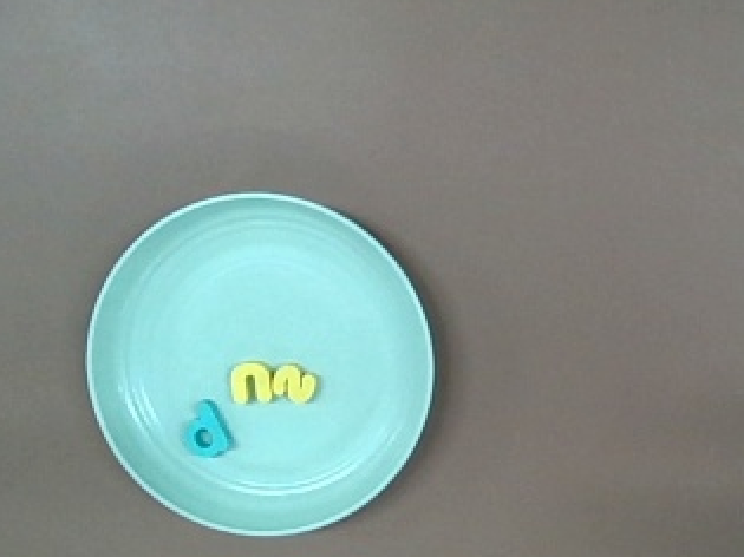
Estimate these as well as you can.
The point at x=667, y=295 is 0.0 centimeters above the table.
